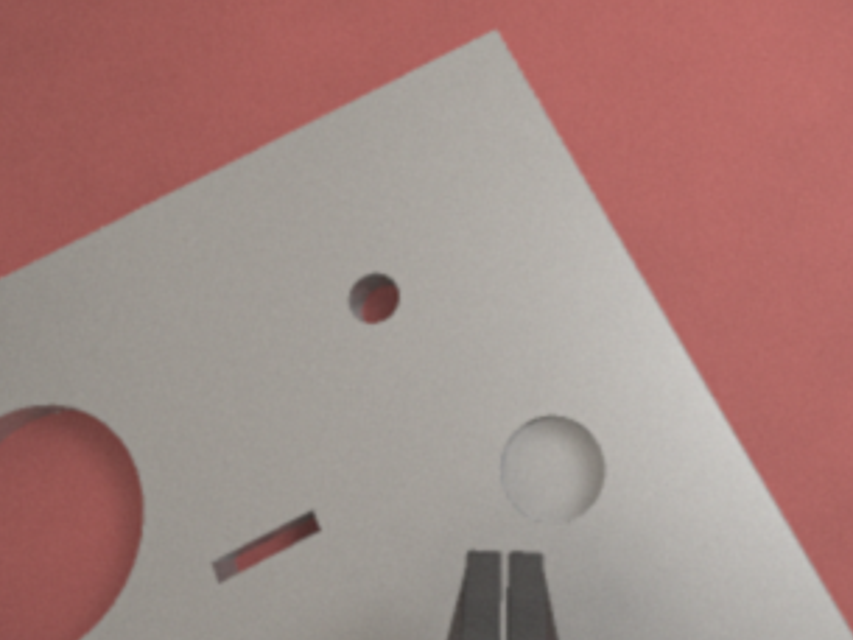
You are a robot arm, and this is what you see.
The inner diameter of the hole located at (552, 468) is 2.1 centimeters.
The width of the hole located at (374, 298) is 1.1 centimeters.
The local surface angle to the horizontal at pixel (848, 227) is 0 deg.
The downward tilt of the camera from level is 72 deg.
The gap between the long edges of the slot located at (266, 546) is 0.5 centimeters.
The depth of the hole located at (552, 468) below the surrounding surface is 0.5 centimeters.
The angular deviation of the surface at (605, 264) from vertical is 90 deg.
